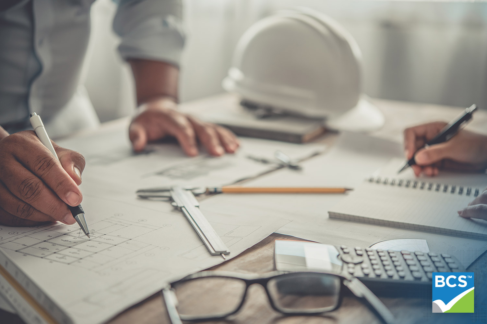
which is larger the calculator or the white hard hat the white hard hat
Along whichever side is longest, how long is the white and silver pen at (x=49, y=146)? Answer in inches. 5.2 in
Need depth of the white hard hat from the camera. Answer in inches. 36.5 in
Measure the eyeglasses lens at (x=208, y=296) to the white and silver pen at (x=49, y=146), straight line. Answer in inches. 9.0 in
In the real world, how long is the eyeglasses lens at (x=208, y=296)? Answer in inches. 2.0 in
